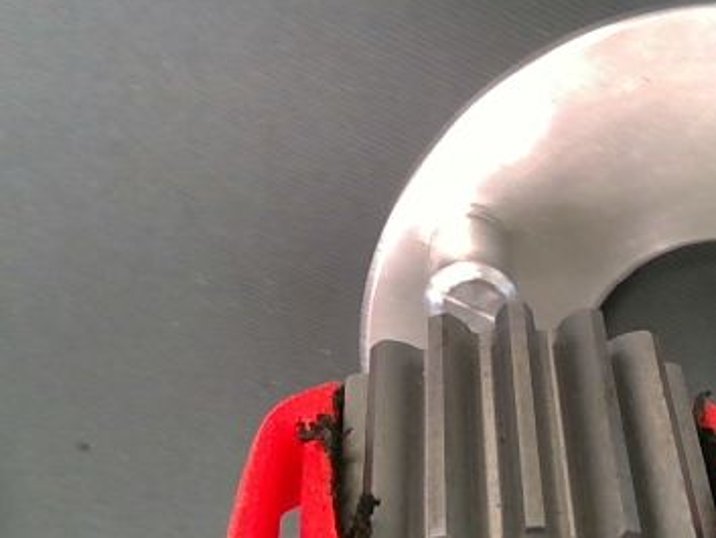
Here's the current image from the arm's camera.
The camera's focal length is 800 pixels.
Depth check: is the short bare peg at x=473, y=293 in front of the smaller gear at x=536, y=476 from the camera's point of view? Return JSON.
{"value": false}
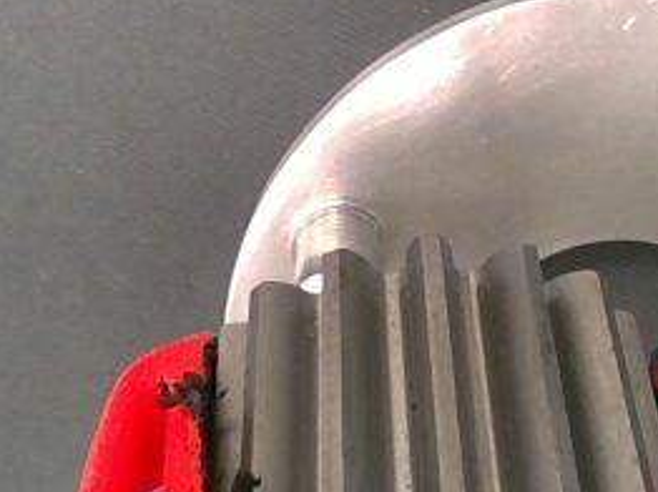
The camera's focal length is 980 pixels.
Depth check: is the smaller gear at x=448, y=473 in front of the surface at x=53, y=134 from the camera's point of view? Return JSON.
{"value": true}
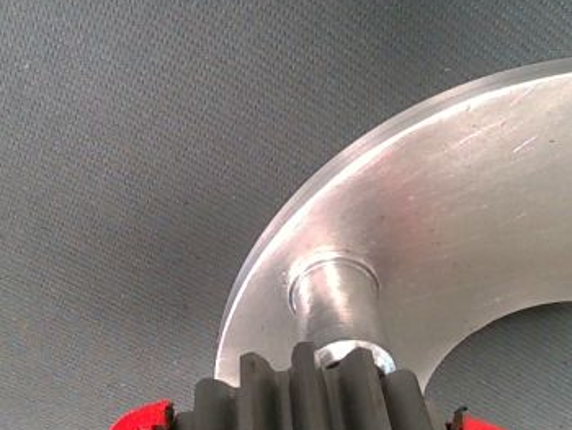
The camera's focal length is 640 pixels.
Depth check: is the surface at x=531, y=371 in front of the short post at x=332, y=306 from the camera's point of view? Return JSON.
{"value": false}
